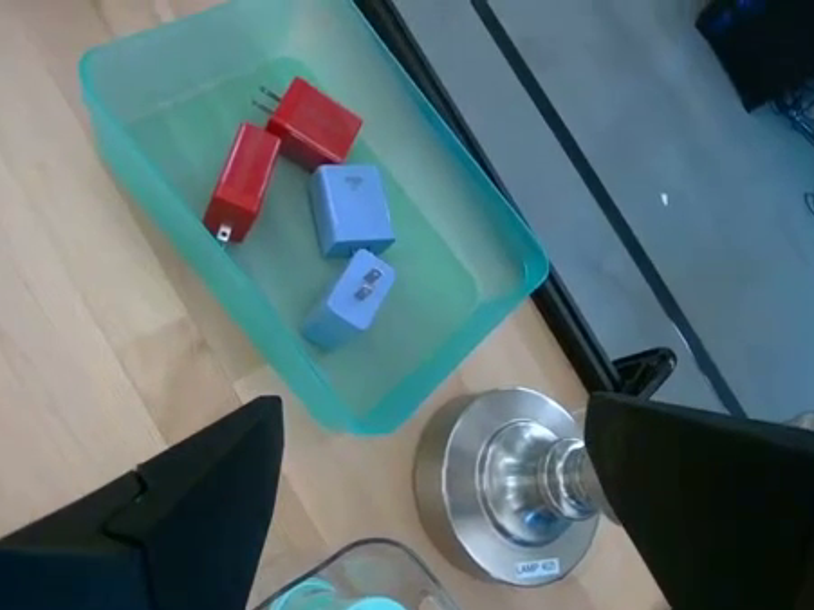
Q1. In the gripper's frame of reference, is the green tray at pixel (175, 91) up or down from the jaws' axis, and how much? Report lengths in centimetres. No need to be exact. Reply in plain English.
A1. The up/down offset of the green tray at pixel (175, 91) from the tool axis, in the gripper's frame, is 6 centimetres up.

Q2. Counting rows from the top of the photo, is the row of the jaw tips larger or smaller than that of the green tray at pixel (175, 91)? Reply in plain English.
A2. The row number is larger for the jaw tips.

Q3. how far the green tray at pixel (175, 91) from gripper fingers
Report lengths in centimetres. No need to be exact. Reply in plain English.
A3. The Euclidean distance from the gripper fingertips to the green tray at pixel (175, 91) is 34 centimetres.

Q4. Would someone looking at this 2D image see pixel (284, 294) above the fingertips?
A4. Yes.

